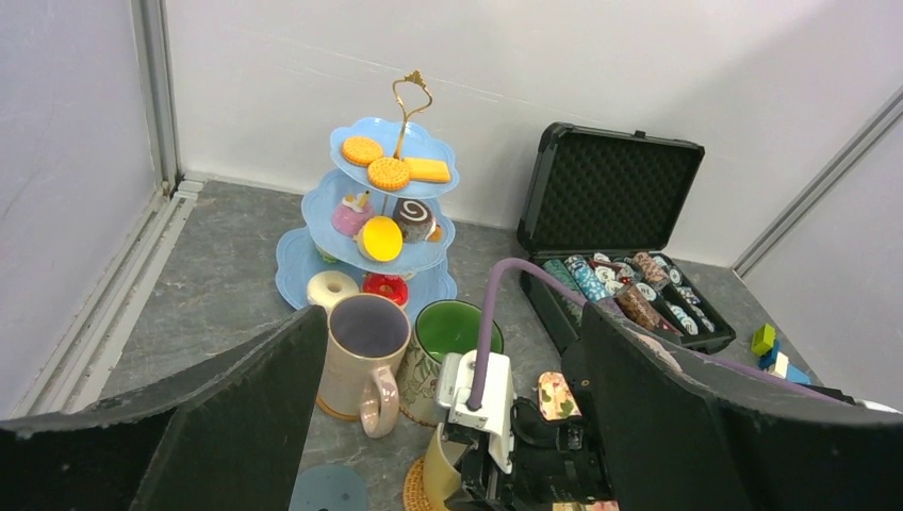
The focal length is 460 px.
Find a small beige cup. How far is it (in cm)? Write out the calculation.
Position in the image: (367, 322)
Opposite edges: (354, 420), (374, 295)
Size in the image = √((374 − 354)² + (420 − 295)²) = 127 px
Real size ≈ 14.1 cm
Depth = focal length × real size / size in the image = 460 × 14.1 / 127 = 51.1 cm
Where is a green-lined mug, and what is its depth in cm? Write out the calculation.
Position in the image: (446, 324)
Opposite edges: (415, 420), (457, 301)
Size in the image = √((457 − 415)² + (420 − 301)²) = 126 px
Real size ≈ 14.6 cm
Depth = focal length × real size / size in the image = 460 × 14.6 / 126 = 53.3 cm
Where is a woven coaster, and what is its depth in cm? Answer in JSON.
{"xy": [415, 481], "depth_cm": 48.7}
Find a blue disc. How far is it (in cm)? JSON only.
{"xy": [330, 487], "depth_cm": 46.0}
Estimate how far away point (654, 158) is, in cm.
77.8
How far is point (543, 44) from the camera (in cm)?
69.9
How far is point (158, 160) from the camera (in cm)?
71.7
